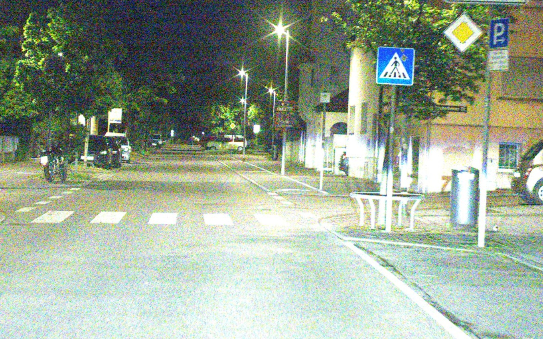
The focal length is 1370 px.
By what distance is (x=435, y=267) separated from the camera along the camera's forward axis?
16.7 metres

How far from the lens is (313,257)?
57.8ft

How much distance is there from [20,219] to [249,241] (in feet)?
20.0

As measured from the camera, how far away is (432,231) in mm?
22603

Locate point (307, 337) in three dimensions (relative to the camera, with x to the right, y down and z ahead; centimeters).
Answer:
(28, 128, 1048)

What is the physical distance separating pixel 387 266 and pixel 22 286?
16.3 feet

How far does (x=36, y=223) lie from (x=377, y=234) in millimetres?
5832

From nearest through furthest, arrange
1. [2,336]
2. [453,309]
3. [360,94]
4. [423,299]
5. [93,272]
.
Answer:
[2,336] → [453,309] → [423,299] → [93,272] → [360,94]

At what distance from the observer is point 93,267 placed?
15784 millimetres

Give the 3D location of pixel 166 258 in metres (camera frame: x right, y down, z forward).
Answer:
(-1.31, 1.11, 17.20)

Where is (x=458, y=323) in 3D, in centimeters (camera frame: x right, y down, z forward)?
(158, 129, 1155)

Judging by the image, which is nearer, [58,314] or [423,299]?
[58,314]

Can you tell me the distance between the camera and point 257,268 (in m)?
16.1

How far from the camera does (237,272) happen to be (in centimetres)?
1551

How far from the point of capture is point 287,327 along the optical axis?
11.1m

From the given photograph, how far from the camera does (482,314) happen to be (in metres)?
12.2

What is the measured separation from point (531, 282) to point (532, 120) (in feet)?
79.9

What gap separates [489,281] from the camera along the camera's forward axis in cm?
1519

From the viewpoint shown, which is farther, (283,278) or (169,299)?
(283,278)

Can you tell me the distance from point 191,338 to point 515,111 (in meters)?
29.7

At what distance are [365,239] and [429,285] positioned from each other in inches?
221

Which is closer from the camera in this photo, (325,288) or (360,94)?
(325,288)

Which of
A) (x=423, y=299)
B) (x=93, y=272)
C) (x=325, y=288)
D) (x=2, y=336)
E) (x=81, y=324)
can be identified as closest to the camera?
(x=2, y=336)
